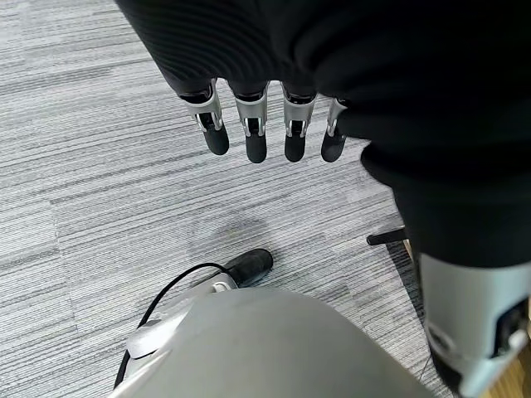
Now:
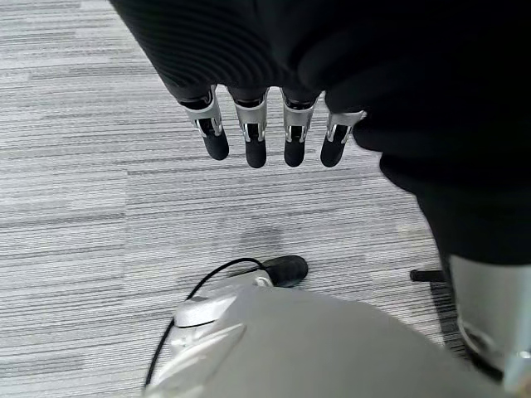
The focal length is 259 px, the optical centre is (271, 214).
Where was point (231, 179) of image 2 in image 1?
[173, 185]
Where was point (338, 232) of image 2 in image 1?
[294, 216]
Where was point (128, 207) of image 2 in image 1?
[60, 240]
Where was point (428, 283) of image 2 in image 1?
[384, 245]
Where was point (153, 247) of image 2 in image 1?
[99, 277]
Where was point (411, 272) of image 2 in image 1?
[367, 238]
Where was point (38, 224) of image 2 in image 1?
out of view
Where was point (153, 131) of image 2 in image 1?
[70, 149]
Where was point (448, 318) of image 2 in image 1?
[407, 272]
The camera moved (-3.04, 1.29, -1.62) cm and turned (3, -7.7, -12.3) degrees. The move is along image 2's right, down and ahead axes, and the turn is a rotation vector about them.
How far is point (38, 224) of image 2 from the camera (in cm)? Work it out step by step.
Same point in image 1: out of view, so can't triangulate
Depth by eye: about 57.0 cm
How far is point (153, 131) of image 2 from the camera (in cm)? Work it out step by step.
Same point in image 1: (70, 149)
Lens distortion: small
Corrected for the turn = (70, 149) rotated by (-3, 7.7, 12.3) degrees = (138, 134)
Parallax in x = 138 - 153 = -15 px
Pixels from centre = 138 - 271 = -133 px
Depth = (focal length * move right - pixels from centre * move ahead) / parallax = (259 * (-3.04) - (-133) * (-1.62)) / (-15) = (-787.36 - 215.46) / (-15) = -1002.82 / (-15) = 66.9 cm
